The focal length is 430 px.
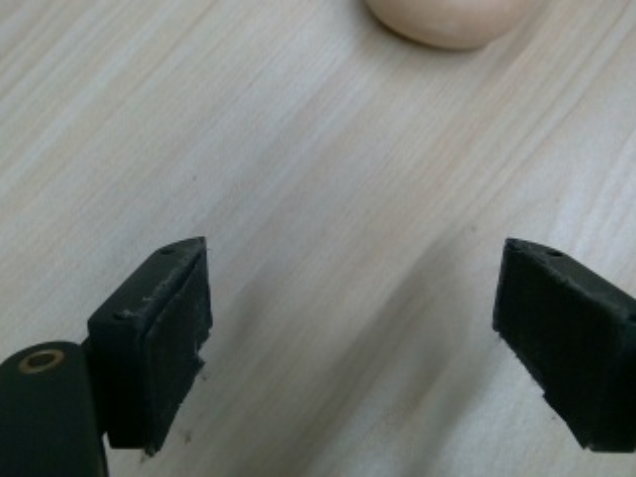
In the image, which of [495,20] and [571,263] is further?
[495,20]

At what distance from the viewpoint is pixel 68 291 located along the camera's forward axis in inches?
4.86

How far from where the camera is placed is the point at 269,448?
0.12 meters

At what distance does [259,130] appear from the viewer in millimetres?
133

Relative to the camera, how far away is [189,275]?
83 mm

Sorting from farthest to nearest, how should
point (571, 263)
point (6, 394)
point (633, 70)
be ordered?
point (633, 70) > point (571, 263) > point (6, 394)

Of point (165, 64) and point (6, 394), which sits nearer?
point (6, 394)

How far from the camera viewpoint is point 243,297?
0.405 ft

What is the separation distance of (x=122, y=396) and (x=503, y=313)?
0.254 ft

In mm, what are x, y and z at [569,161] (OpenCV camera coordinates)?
(77, -24, 132)

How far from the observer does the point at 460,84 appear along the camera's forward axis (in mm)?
137

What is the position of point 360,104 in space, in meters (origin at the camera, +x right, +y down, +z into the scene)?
(0.013, -0.042, 0.135)

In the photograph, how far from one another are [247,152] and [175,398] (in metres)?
0.08

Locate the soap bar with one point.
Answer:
(450, 22)

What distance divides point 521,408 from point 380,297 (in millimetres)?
49

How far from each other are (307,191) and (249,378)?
0.06 metres

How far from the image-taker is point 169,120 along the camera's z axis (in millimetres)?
133

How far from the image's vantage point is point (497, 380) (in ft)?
0.39
